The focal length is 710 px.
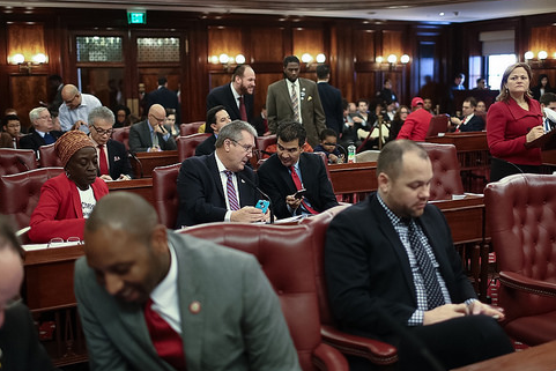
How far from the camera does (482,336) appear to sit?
2.43 m

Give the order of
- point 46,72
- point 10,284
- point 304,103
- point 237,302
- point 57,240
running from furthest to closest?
point 46,72 > point 304,103 > point 57,240 > point 237,302 > point 10,284

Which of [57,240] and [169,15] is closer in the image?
[57,240]

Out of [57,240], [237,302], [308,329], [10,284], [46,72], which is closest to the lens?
[10,284]

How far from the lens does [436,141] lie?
840cm

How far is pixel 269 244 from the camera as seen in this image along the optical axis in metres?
2.41

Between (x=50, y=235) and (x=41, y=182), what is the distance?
26.9 inches

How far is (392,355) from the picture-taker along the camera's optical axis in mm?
2320

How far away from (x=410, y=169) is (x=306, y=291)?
0.59 meters

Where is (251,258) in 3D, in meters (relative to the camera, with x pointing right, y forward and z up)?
(-0.07, 1.90, -0.19)

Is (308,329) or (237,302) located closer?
(237,302)

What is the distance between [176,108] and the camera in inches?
492

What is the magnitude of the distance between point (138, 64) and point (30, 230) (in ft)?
34.0

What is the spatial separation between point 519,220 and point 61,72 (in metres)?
11.1

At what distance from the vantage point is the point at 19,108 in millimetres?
12687

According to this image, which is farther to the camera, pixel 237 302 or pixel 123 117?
pixel 123 117

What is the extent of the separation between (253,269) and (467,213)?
2.59 meters

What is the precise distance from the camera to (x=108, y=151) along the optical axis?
6.11m

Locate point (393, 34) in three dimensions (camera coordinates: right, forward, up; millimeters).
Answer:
(2617, 16132, 3427)

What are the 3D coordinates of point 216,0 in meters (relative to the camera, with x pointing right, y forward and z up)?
(-1.00, 11.73, 3.03)

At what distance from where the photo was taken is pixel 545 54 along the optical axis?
15.0 meters

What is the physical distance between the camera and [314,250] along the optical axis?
2630 millimetres

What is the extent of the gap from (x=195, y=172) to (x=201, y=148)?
4.66 ft
